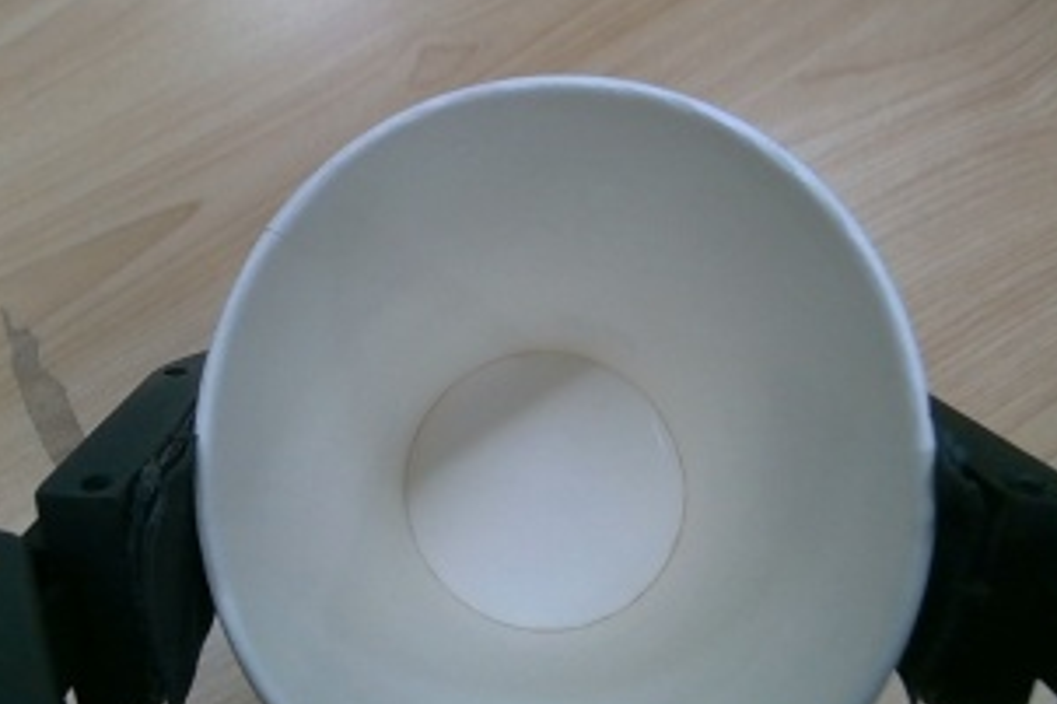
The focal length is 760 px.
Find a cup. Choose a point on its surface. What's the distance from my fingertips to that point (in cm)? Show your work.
Where the fingertips would meet: pixel (505, 399), depth ≈ 11.2 cm
Cup: pixel (561, 474), depth ≈ 12.6 cm
Forward = object depth - fingertip depth = 12.6 - 11.2 = 1.4 cm
Right of the fingertips ≈ 1.1 cm
Down from the fingertips ≈ 1.3 cm
Straight-line distance = √(forward² + right² + down²) = √(1.4² + 1.1² + 1.3²) = 2.2 cm
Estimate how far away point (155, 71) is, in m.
0.201
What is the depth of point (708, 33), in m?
0.203
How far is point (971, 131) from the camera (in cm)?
19.3
